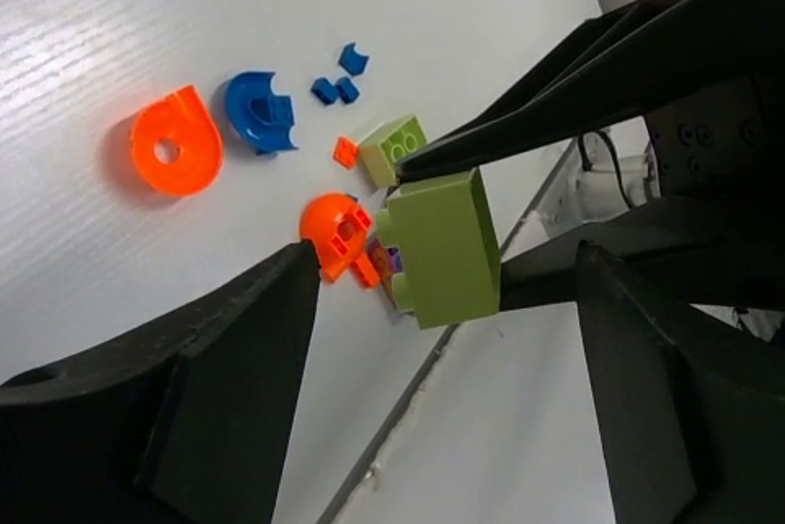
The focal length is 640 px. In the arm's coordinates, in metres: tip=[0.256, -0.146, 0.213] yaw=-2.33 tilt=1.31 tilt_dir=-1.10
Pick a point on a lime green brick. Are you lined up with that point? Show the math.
Lime green brick: pixel (434, 219)
Spot straight below the gripper: (74, 306)
Gap right in the image ~ -0.007 m (as if seen from straight overhead; perspective puts the point's pixel right of the landing spot)
Gap up in the image ~ 0.007 m
Image right, in the arm's axes = (cos(yaw), sin(yaw)) = (cos(-2.33), sin(-2.33)) = (-0.688, -0.725)
Image up, in the arm's axes = (-sin(yaw), cos(yaw)) = (0.725, -0.688)
Move = gap right * image right + gap up * image up = -0.007 * (-0.688, -0.725) + 0.007 * (0.725, -0.688) = (0.010, 0.000) m
New position = tip + move = (0.256, -0.146) + (0.010, 0.000) = (0.266, -0.146) m
Length of the move = sqrt(0.010**2 + 0.000**2) = 0.010 m
Lined up (within 0.02 m)? 0.010 < 0.02, so yes
